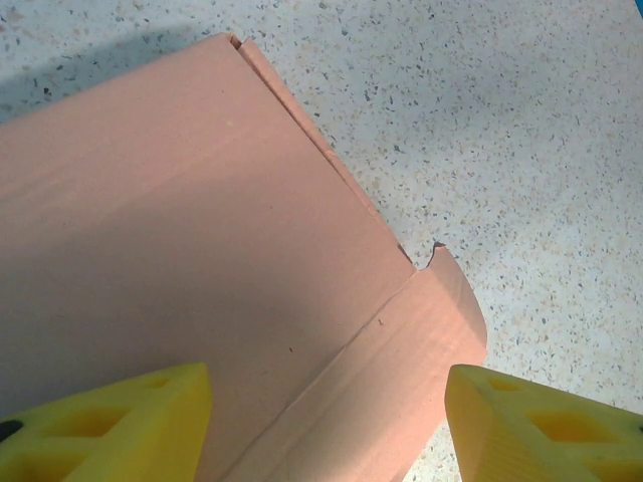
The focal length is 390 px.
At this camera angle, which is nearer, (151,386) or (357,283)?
(151,386)

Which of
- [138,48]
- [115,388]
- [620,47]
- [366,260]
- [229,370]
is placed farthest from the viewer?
[620,47]

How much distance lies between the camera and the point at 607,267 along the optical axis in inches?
11.30

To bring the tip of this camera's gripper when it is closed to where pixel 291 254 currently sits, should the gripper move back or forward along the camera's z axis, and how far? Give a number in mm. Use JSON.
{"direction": "forward", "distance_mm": 21}

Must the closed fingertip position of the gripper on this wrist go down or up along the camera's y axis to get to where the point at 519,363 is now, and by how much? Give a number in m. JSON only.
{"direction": "down", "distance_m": 0.037}

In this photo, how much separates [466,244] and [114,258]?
184 mm

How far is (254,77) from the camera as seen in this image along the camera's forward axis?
124 millimetres

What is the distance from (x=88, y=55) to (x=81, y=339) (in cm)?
11.3

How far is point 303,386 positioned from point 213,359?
2.5cm

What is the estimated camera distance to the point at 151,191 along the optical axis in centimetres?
10.3

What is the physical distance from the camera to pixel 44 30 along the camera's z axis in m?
0.141

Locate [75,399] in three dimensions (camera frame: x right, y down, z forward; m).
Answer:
(-0.045, 0.029, 0.071)

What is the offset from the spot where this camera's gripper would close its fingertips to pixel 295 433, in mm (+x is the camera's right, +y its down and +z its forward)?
(-8, 16, 9)

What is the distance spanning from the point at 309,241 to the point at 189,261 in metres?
0.035

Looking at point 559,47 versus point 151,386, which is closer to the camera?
point 151,386

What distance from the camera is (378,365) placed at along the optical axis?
11.4 centimetres

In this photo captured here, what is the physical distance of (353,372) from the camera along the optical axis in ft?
0.363

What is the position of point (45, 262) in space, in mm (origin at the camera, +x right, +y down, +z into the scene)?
(-65, 5, 91)

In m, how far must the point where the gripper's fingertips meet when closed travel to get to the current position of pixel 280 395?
0.017

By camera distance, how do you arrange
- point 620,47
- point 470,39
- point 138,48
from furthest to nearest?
point 620,47, point 470,39, point 138,48

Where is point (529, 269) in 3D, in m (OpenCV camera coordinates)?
(0.131, 0.018, 0.245)

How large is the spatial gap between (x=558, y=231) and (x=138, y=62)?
268 mm

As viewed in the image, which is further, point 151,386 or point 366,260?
point 366,260

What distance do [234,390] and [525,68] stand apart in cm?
30.1

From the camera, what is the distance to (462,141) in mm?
237

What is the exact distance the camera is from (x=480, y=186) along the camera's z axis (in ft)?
0.777

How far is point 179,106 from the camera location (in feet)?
0.364
